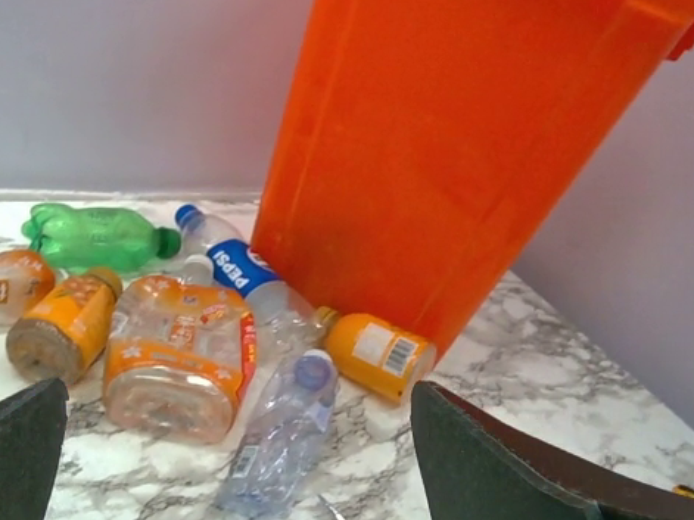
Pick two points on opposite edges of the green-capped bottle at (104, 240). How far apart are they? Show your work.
True span ≈ 16.0 cm
Edge pixels: (23, 235), (179, 246)
Span in the image = √((179 − 23)² + (246 − 235)²) = 156 px
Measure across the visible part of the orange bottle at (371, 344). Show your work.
True span ≈ 6.2 cm
Edge pixels: (354, 381), (383, 321)
Span in the image = √((383 − 354)² + (381 − 321)²) = 67 px
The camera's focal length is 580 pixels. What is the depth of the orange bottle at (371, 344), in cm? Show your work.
Depth = focal length × true span / span in the image = 580 × 6.2 / 67 = 53.7 cm
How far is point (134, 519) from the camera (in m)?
0.392
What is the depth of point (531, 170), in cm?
44.3
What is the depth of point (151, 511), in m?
0.399
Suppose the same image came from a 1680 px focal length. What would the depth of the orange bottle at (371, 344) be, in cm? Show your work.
Depth = focal length × true span / span in the image = 1680 × 6.2 / 67 = 155.5 cm
